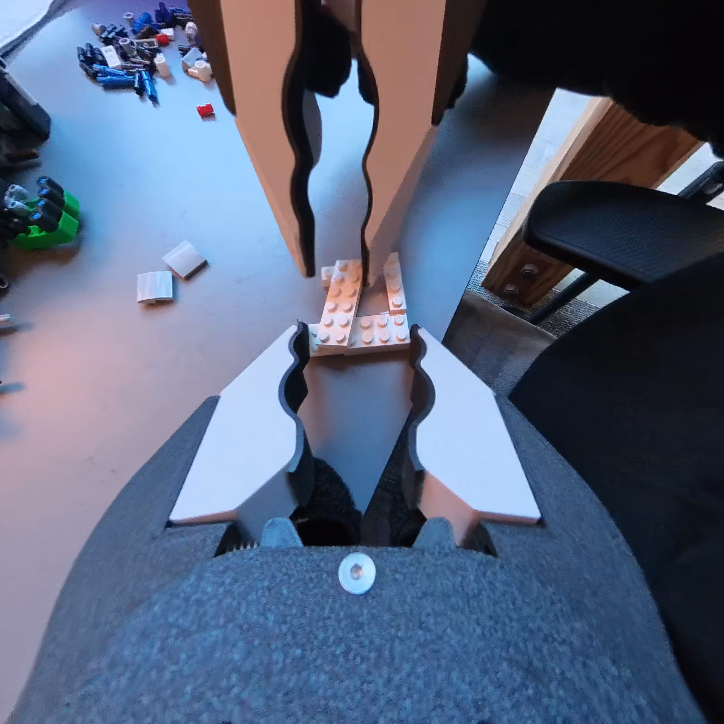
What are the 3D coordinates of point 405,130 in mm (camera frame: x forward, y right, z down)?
(104, 15, -79)

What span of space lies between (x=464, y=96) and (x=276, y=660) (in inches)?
11.57

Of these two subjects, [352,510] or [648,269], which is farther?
[648,269]

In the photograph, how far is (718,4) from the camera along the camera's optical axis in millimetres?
158

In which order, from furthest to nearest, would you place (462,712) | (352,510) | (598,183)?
(598,183) → (352,510) → (462,712)

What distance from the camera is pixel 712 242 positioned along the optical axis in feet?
0.730

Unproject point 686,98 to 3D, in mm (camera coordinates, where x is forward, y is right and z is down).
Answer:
(196, 209, -170)

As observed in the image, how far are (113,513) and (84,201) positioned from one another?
20.7cm

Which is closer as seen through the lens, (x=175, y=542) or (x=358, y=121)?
(x=175, y=542)

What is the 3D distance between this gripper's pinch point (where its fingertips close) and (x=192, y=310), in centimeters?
8.9

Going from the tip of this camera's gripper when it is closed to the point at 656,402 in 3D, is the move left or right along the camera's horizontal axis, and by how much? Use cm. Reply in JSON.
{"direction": "right", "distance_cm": 16.8}

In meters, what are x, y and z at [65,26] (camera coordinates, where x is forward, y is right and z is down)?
(0.233, -0.228, -0.258)

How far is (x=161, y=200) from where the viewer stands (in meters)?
0.181

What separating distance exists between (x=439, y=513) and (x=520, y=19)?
0.903ft

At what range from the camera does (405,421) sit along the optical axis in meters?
0.141

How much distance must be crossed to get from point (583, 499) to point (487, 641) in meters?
0.039

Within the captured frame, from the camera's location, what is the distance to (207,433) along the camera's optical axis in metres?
0.080

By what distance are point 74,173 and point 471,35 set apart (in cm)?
23.1

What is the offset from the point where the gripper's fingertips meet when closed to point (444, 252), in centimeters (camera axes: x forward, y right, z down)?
(1.8, 4.6, -4.7)

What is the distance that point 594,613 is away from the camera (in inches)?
1.91

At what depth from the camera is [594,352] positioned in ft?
0.721

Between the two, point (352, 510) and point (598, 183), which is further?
point (598, 183)

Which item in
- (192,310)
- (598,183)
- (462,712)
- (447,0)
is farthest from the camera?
(598,183)

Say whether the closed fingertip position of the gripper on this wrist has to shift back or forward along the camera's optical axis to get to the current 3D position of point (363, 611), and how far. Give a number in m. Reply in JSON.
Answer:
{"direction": "back", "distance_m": 0.107}

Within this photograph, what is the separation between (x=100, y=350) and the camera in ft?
0.494

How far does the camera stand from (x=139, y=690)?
0.039 metres

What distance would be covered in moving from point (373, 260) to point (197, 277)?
3.89 inches
